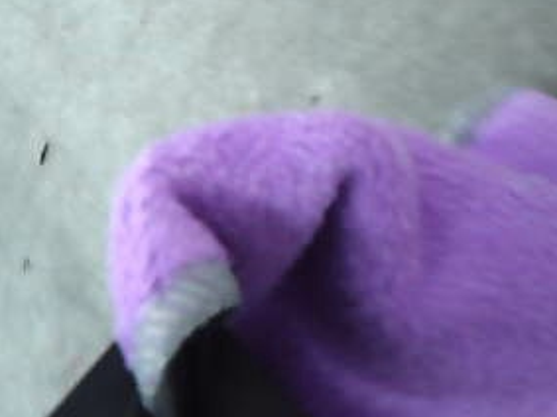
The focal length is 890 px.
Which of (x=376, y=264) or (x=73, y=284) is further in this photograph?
(x=73, y=284)

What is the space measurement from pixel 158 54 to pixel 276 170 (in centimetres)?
15.4

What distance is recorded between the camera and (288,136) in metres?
0.131

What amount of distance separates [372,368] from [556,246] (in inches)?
1.37

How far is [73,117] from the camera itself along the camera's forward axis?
0.949 ft

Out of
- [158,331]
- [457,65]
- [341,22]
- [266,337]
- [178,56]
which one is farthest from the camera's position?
[178,56]

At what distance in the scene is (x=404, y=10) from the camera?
216 mm

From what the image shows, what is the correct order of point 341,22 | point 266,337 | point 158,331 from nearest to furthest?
point 158,331, point 266,337, point 341,22

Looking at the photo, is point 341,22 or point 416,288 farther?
point 341,22

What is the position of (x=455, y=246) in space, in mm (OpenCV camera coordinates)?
(27, 6, 145)

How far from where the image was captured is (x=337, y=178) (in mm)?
131

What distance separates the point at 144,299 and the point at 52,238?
7.67 inches

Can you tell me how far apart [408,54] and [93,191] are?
0.371ft

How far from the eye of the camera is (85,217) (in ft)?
0.905

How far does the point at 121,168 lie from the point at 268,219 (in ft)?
0.508

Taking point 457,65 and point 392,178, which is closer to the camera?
point 392,178

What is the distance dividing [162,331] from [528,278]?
0.069m

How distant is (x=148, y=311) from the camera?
0.098m

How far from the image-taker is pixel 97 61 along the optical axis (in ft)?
0.941

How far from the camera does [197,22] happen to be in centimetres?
26.0

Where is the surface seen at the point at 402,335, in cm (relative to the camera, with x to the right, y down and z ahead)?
(1.8, 1.9, 14.0)

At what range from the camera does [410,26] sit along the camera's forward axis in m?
0.214

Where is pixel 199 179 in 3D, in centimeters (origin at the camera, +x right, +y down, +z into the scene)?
(-1.1, -0.4, 12.0)
